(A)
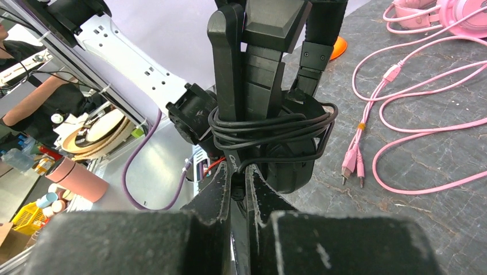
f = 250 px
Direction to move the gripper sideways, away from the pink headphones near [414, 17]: left.
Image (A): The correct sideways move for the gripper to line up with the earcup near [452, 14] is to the right.
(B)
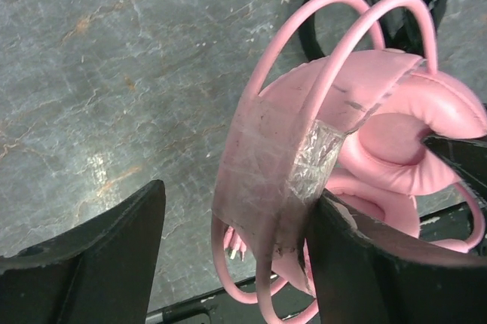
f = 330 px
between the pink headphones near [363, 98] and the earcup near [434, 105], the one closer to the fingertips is the pink headphones.
